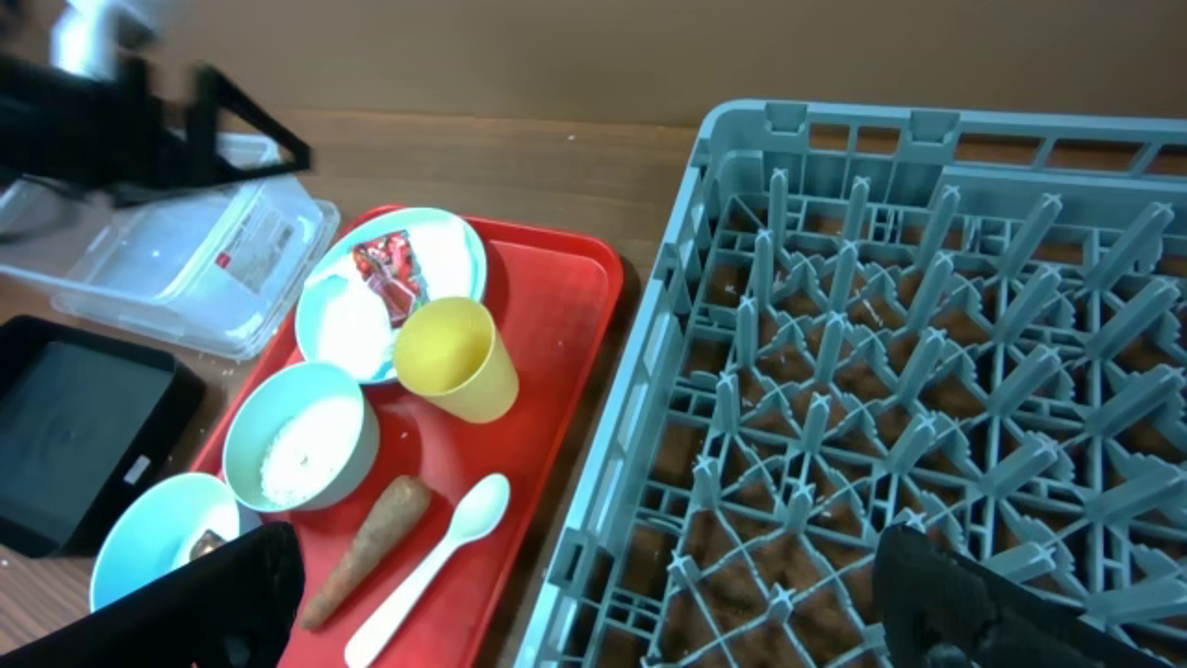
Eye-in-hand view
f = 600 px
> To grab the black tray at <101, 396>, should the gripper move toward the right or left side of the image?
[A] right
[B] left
[B] left
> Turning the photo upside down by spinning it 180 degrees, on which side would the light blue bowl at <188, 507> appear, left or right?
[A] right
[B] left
[A] right
